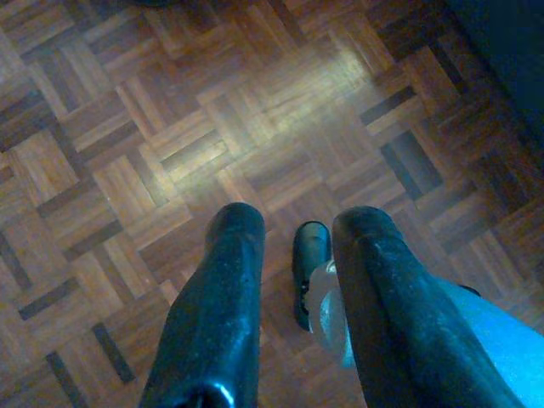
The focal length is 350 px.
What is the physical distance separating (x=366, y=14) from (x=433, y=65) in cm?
17.0

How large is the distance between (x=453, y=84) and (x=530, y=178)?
0.804ft

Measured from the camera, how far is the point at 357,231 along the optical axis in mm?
84

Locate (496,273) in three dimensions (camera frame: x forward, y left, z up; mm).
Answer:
(673, -448, -137)

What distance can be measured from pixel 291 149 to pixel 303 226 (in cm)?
15.3

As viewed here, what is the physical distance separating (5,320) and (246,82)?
65.2cm

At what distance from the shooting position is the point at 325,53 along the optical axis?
0.68m

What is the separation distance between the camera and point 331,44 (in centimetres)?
67.6

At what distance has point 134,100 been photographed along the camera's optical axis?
672 millimetres

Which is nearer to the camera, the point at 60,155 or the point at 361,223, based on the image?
the point at 361,223

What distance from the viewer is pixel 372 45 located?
0.68m

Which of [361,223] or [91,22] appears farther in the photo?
[91,22]

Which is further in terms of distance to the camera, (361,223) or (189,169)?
(189,169)

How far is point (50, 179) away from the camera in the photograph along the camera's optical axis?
26.17 inches

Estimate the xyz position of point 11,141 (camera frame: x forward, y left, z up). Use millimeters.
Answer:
(666, 511, 124)

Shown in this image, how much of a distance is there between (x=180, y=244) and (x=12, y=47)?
1.683 feet

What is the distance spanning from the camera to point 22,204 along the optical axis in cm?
66.2

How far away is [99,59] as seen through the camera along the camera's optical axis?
67.3 cm

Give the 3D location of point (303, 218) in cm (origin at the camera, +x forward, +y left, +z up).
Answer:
(66.4, -6.1, -2.8)

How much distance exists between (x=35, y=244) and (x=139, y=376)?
327mm

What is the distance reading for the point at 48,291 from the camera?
0.66 metres
